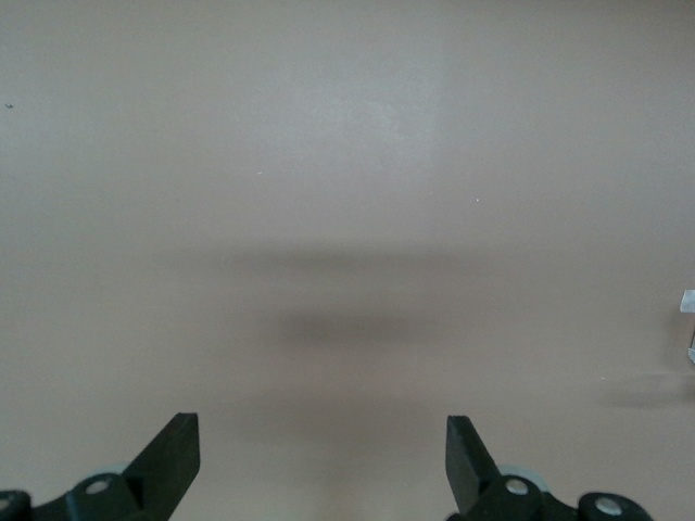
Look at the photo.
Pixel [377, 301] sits 56 centimeters from the camera.
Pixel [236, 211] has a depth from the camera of 54 centimeters.
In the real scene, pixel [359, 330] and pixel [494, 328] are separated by 18 centimeters, point to point.
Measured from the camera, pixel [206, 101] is 51 centimeters away.
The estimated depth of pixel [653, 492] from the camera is 62 centimeters.
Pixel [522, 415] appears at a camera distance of 59 centimeters.
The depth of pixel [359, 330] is 57 centimeters.
